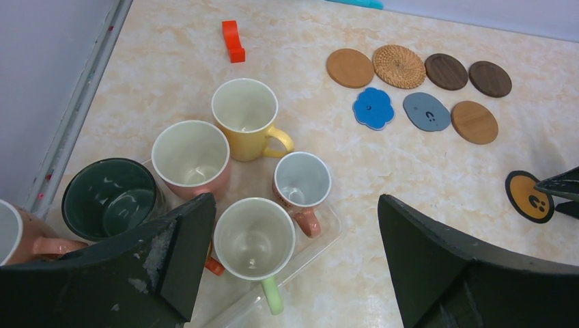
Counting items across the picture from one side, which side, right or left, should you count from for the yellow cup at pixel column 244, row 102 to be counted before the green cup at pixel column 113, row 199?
right

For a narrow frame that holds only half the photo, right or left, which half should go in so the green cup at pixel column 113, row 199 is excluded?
right

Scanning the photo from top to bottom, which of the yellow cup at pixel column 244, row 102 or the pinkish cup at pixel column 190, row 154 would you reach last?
the pinkish cup

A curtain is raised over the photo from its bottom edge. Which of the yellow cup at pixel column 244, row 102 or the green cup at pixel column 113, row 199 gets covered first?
the green cup

